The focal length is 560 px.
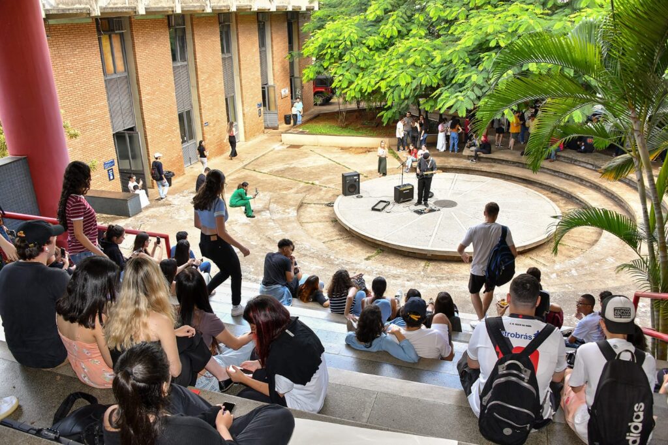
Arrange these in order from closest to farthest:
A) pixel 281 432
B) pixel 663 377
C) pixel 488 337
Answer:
pixel 281 432 → pixel 488 337 → pixel 663 377

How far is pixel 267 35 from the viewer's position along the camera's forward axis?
28.7 m

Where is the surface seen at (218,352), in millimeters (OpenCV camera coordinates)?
(-1215, 1365, 5863)

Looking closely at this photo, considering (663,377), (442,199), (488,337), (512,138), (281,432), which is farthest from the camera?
(512,138)

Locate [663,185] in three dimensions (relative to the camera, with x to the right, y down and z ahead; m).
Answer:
(4.08, -0.46, 6.93)

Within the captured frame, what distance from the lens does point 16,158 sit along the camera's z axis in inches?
354

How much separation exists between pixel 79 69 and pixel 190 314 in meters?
13.9

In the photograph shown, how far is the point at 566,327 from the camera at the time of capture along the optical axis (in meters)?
8.05

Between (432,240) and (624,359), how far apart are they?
1046 cm

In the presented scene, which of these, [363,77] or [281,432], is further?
[363,77]

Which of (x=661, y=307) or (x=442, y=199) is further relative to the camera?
(x=442, y=199)

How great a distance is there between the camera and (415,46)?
2230 centimetres

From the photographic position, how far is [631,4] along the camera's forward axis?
5641mm

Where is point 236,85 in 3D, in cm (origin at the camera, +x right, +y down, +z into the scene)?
(-464, -650, 2658)

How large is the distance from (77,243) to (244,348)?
273 cm

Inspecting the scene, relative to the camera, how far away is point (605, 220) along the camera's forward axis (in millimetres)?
7129

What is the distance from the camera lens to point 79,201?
6668 mm

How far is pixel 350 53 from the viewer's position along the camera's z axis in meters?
25.0

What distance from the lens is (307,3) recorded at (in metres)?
30.3

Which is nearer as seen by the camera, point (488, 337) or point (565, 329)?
point (488, 337)

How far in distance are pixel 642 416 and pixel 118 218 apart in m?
15.2

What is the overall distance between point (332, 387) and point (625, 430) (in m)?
2.46

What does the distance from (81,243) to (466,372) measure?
477 centimetres
